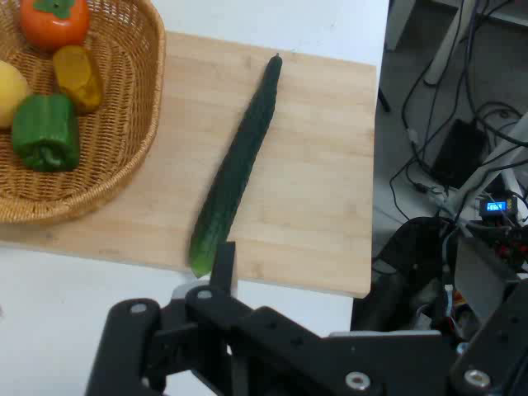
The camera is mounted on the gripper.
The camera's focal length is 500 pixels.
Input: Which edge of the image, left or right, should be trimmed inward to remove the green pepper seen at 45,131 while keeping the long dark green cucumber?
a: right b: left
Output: b: left
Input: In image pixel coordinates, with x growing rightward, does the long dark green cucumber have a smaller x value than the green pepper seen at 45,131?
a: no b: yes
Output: a: no
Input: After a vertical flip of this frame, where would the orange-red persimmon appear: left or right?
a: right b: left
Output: b: left
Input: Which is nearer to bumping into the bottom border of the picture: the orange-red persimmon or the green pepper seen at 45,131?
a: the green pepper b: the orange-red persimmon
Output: a: the green pepper
